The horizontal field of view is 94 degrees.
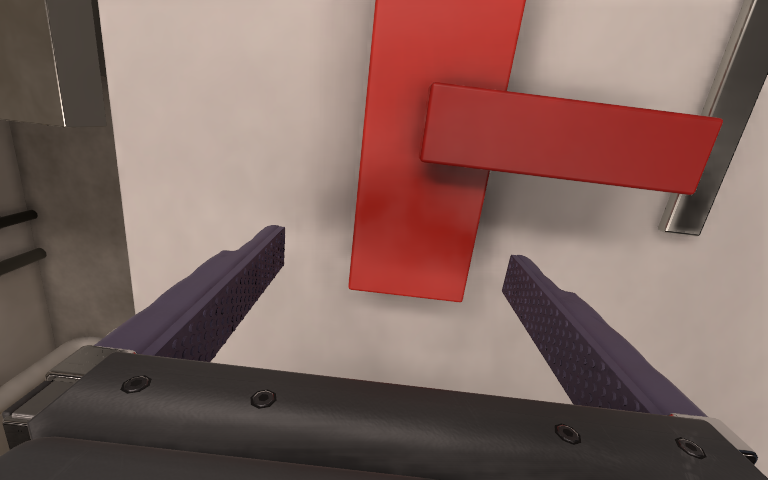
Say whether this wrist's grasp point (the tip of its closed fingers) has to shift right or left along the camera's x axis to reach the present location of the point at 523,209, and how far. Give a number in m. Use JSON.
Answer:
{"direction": "right", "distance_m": 0.088}

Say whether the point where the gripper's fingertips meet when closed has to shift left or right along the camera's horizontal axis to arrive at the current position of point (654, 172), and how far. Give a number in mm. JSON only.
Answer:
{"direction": "right", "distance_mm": 122}

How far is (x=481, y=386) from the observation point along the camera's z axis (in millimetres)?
290

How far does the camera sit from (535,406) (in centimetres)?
7.5

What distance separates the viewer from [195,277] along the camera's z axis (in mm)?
133

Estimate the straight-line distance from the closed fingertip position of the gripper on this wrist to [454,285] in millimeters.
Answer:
38

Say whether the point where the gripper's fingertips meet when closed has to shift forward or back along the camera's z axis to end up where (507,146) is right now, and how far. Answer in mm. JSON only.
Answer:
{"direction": "back", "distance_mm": 40}

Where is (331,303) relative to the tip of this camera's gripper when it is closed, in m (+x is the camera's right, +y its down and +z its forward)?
(-0.046, 0.036, 0.060)

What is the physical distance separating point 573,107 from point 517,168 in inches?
1.38

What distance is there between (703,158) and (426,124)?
131 millimetres

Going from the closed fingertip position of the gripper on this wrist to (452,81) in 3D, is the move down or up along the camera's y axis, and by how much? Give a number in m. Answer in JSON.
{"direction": "up", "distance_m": 0.090}

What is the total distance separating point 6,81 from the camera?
37.3 cm

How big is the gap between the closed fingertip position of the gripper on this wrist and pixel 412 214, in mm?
29

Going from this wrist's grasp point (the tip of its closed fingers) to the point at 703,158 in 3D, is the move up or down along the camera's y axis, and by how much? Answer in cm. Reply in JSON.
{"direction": "up", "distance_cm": 5.0}

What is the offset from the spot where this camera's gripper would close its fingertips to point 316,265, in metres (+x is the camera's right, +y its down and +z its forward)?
(-0.056, 0.007, 0.051)

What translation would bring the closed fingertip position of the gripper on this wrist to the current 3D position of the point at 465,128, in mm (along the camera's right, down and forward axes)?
(31, -63, -42)

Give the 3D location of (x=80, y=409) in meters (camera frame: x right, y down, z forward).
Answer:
(-0.052, 0.029, 0.061)

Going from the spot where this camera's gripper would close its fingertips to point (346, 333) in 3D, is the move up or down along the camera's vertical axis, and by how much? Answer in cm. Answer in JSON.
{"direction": "down", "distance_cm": 6.1}

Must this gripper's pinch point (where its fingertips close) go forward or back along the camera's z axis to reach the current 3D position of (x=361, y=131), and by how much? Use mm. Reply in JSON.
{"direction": "forward", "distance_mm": 21}

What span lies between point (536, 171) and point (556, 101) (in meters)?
0.03
